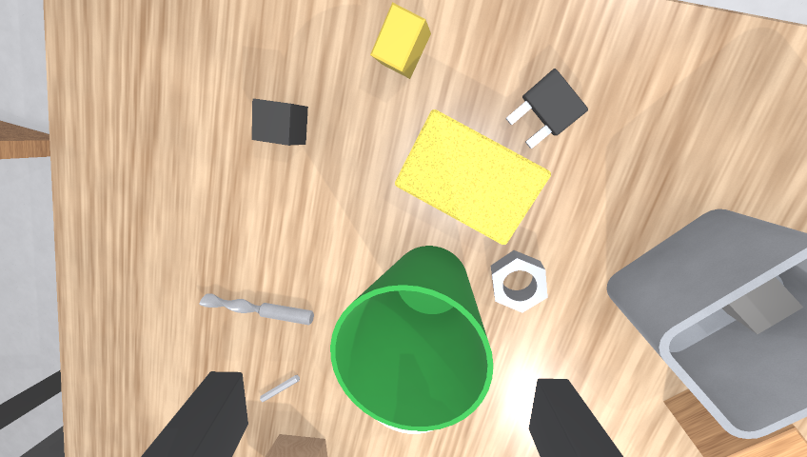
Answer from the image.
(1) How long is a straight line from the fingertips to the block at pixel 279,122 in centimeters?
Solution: Approximately 22.0 centimetres
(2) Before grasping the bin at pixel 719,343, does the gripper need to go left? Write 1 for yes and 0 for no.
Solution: 0
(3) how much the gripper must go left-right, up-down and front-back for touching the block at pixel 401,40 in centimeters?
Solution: Right: 0.4 centimetres, up: 12.9 centimetres and forward: 16.5 centimetres
